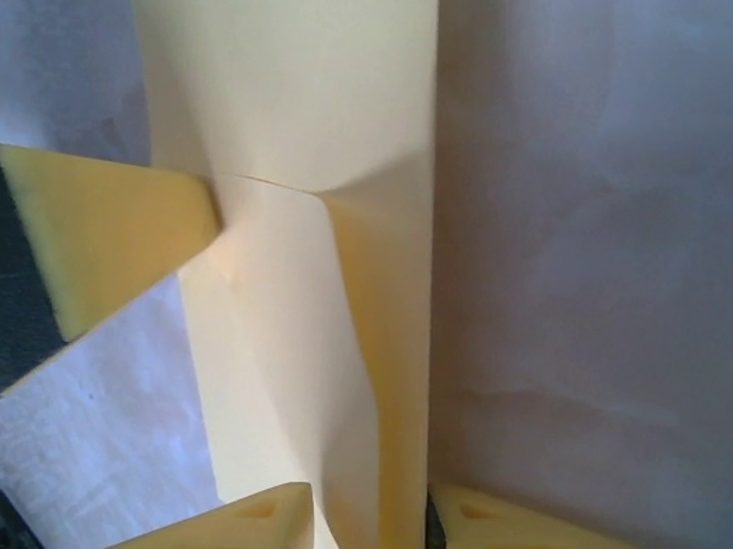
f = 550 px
The paper at [387, 380] appears at a camera distance of 9.2 centimeters.
From the viewpoint of this photo, the point at [416, 66] is 7.7 centimeters away.
The range from the camera to the point at [34, 315] is 9.5 centimeters.
The depth of the point at [453, 265] is 8.4 centimeters.
Of the two, the point at [96, 468] and the point at [550, 495], the farther is the point at [96, 468].
Of the two, the point at [104, 313] and the point at [592, 258], the farther is the point at [104, 313].
